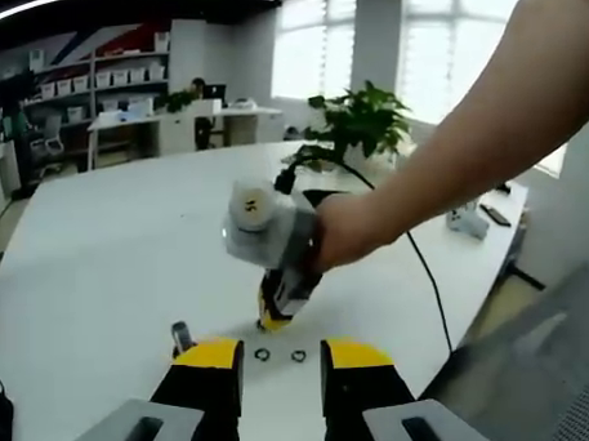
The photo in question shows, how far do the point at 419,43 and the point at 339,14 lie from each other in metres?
1.372

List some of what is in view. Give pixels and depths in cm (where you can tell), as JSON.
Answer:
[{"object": "potted plant", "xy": [357, 125], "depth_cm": 87.1}, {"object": "black cable", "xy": [433, 284]}, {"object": "stud", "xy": [179, 335], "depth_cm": 24.4}]

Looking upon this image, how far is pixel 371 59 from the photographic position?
98.16 inches

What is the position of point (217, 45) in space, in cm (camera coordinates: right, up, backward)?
(-155.0, 363.4, -466.4)

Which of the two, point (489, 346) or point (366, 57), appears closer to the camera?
point (489, 346)

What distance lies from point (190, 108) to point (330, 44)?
6.629 feet

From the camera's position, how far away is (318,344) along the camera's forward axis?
1.062ft

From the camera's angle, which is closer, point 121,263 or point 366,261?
point 121,263

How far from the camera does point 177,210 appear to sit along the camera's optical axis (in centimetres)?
62.0

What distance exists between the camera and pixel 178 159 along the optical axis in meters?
1.024

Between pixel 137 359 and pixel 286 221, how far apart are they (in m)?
0.254

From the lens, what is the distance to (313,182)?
0.873 metres

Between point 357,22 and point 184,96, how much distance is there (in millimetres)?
2235

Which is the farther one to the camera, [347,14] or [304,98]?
[304,98]

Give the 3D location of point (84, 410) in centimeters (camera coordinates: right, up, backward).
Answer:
(-22.7, -21.2, -17.6)

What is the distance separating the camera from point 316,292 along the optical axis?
0.413 metres

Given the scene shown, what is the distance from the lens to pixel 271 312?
0.299 m

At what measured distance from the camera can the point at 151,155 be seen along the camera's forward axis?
10.515 feet
